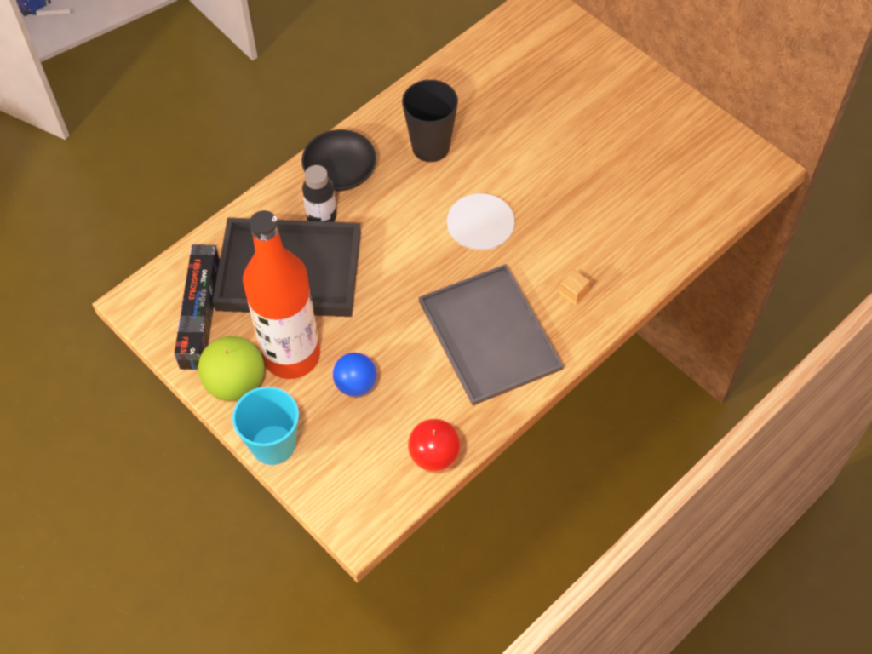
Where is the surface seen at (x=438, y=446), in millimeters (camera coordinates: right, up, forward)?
(4, -145, 1570)

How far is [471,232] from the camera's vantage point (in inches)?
70.58

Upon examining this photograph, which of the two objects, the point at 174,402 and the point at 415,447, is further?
the point at 174,402

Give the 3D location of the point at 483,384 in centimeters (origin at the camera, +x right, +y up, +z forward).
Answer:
(6.1, -7.4, 167.4)

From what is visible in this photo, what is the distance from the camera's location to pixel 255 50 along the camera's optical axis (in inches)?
113.63

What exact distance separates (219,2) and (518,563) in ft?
4.601

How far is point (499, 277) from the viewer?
1.757 m

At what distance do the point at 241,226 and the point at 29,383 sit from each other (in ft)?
2.975

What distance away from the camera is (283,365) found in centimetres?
165.3

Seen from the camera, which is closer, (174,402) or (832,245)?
(174,402)

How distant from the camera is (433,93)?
5.977 feet

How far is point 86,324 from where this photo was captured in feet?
8.400

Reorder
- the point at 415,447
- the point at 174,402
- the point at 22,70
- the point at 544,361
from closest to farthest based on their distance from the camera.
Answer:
the point at 415,447 → the point at 544,361 → the point at 174,402 → the point at 22,70

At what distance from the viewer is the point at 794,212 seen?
6.330 feet

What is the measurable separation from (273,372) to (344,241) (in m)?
0.224

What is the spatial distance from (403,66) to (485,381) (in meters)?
1.386

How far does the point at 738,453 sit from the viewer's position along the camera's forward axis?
4.431ft
